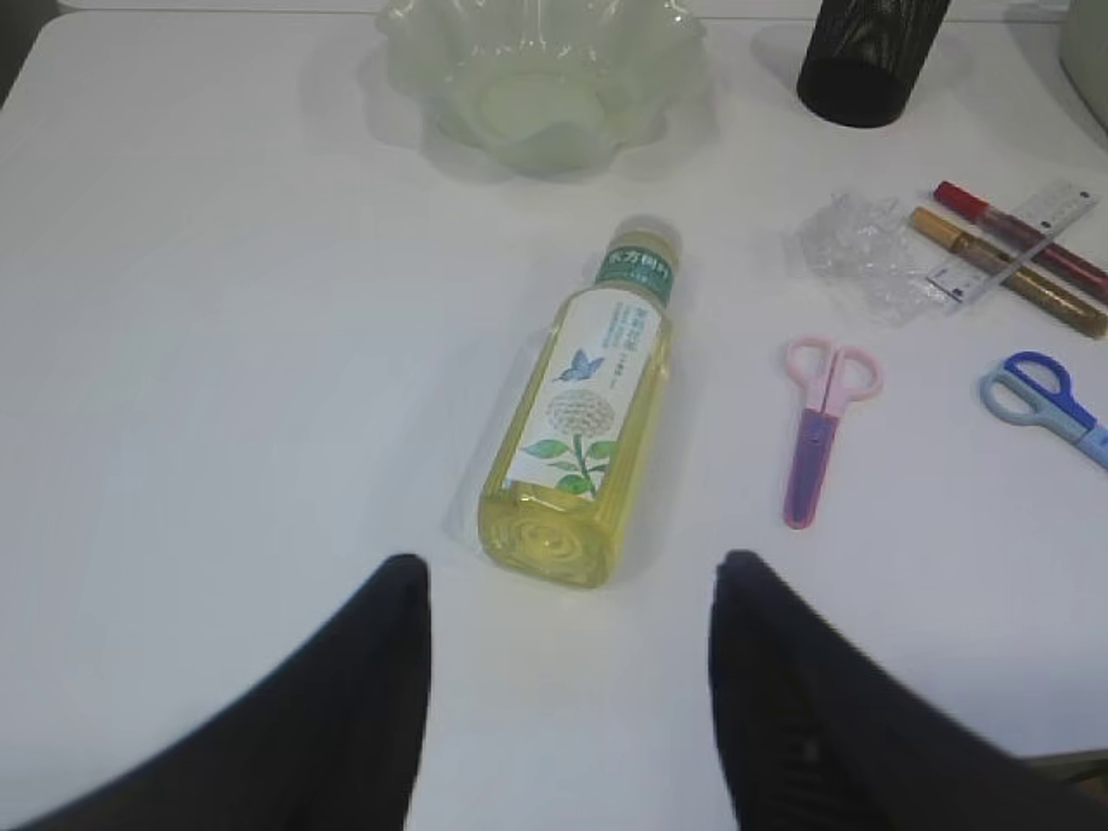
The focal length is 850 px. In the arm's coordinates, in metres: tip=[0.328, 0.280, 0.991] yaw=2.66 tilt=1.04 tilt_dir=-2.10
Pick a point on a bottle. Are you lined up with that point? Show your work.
Bottle: at (560, 489)
Where the gripper would land if lowered straight down: below the image
Offset right in the image: about 0.014 m
Offset up in the image: about 0.126 m
Image right, in the arm's axes = (cos(yaw), sin(yaw)) = (cos(2.66), sin(2.66)) = (-0.886, 0.463)
Image up, in the arm's axes = (-sin(yaw), cos(yaw)) = (-0.463, -0.886)
Move = offset right * image right + offset up * image up = 0.014 * (-0.886, 0.463) + 0.126 * (-0.463, -0.886) = (-0.071, -0.105) m
New position = tip + move = (0.328, 0.280) + (-0.071, -0.105) = (0.257, 0.175) m
Distance to move = sqrt((-0.071)^2 + (-0.105)^2) = 0.127 m
Lined up (within 0.02 m)? 0.127 >= 0.02, so no
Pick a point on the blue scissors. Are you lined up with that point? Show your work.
Blue scissors: at (1056, 411)
Where the gripper would land if lowered straight down: below the image
Offset right in the image: about 0.280 m
Offset up in the image: about 0.222 m
Image right, in the arm's axes = (cos(yaw), sin(yaw)) = (cos(2.66), sin(2.66)) = (-0.886, 0.463)
Image up, in the arm's axes = (-sin(yaw), cos(yaw)) = (-0.463, -0.886)
Move = offset right * image right + offset up * image up = 0.280 * (-0.886, 0.463) + 0.222 * (-0.463, -0.886) = (-0.351, -0.067) m
New position = tip + move = (0.328, 0.280) + (-0.351, -0.067) = (-0.023, 0.213) m
Distance to move = sqrt((-0.351)^2 + (-0.067)^2) = 0.357 m
Lined up (within 0.02 m)? 0.357 >= 0.02, so no
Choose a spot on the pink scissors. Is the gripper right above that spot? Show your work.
Pink scissors: at (828, 393)
Where the gripper would land if lowered straight down: below the image
Offset right in the image: about 0.162 m
Offset up in the image: about 0.228 m
Image right, in the arm's axes = (cos(yaw), sin(yaw)) = (cos(2.66), sin(2.66)) = (-0.886, 0.463)
Image up, in the arm's axes = (-sin(yaw), cos(yaw)) = (-0.463, -0.886)
Move = offset right * image right + offset up * image up = 0.162 * (-0.886, 0.463) + 0.228 * (-0.463, -0.886) = (-0.249, -0.127) m
New position = tip + move = (0.328, 0.280) + (-0.249, -0.127) = (0.079, 0.153) m
Distance to move = sqrt((-0.249)^2 + (-0.127)^2) = 0.280 m
Lined up (within 0.02 m)? 0.280 >= 0.02, so no
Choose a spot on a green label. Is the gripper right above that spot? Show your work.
Green label: at (632, 264)
Where the gripper would land if lowered straight down: below the image
Offset right in the image: about 0.052 m
Offset up in the image: about 0.269 m
Image right, in the arm's axes = (cos(yaw), sin(yaw)) = (cos(2.66), sin(2.66)) = (-0.886, 0.463)
Image up, in the arm's axes = (-sin(yaw), cos(yaw)) = (-0.463, -0.886)
Move = offset right * image right + offset up * image up = 0.052 * (-0.886, 0.463) + 0.269 * (-0.463, -0.886) = (-0.171, -0.214) m
New position = tip + move = (0.328, 0.280) + (-0.171, -0.214) = (0.157, 0.066) m
Distance to move = sqrt((-0.171)^2 + (-0.214)^2) = 0.274 m
Lined up (within 0.02 m)? 0.274 >= 0.02, so no
